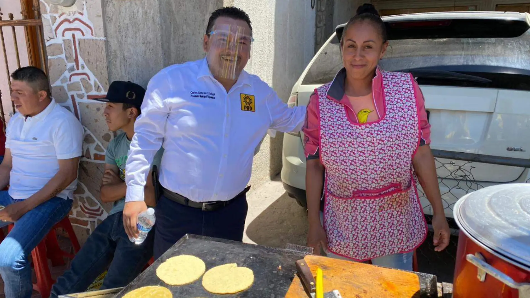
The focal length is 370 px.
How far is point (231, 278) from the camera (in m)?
1.272
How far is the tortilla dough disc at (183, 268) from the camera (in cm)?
132.1
